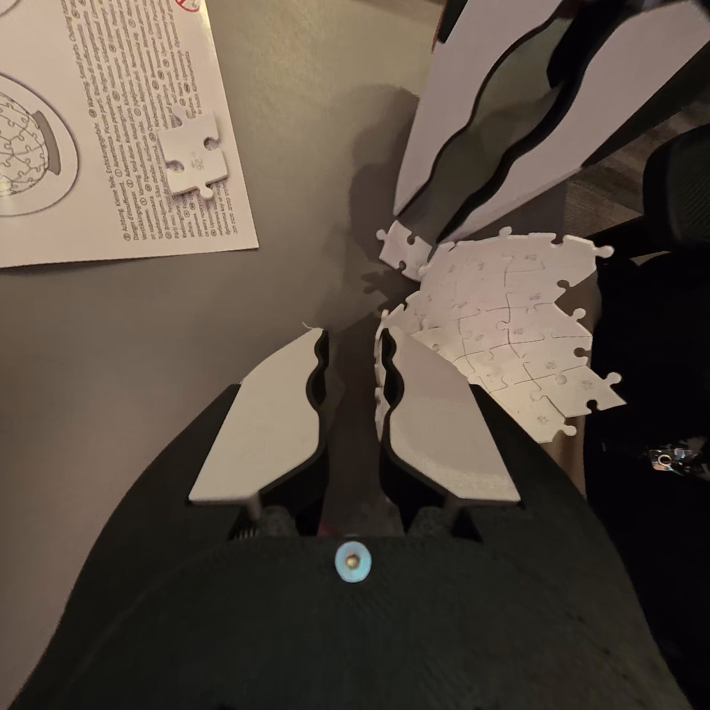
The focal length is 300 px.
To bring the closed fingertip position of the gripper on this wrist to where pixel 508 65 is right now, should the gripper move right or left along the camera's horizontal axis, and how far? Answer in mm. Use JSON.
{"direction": "right", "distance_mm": 106}

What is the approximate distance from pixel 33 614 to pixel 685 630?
381mm

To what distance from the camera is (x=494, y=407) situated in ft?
0.276

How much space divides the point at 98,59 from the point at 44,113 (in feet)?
0.105

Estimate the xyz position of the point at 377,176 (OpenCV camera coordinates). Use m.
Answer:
(0.013, -0.103, 0.172)

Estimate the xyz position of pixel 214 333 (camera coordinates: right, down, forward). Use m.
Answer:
(-0.068, -0.010, 0.143)

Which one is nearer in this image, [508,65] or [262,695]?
[262,695]

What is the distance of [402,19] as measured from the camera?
6.88 inches

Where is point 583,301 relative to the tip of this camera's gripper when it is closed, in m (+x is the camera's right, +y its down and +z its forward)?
(0.194, -0.035, 0.110)

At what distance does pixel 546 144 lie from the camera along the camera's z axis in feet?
0.374

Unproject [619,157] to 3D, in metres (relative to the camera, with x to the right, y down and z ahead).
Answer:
(1.229, -0.919, 1.385)

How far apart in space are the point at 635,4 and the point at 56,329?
0.228m

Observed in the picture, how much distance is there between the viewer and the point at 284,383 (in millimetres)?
93

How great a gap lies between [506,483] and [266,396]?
0.214ft

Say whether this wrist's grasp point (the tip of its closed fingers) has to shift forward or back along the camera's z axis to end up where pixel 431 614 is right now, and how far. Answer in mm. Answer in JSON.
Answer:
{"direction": "back", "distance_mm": 99}

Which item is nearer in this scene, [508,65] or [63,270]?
[63,270]

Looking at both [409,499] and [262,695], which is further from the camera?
[409,499]

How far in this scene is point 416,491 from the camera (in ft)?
0.219

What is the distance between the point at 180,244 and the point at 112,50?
0.263ft

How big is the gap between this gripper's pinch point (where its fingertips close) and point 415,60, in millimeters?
174

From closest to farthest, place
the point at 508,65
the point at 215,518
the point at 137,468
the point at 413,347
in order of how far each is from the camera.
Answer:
the point at 215,518 < the point at 413,347 < the point at 137,468 < the point at 508,65

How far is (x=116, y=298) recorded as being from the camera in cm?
12.9

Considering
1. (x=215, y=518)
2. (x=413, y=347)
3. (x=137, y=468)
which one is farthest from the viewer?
(x=137, y=468)

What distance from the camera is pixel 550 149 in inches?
4.52

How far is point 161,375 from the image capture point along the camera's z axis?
13.5 cm

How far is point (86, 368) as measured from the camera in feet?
0.411

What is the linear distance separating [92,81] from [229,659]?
7.71 inches
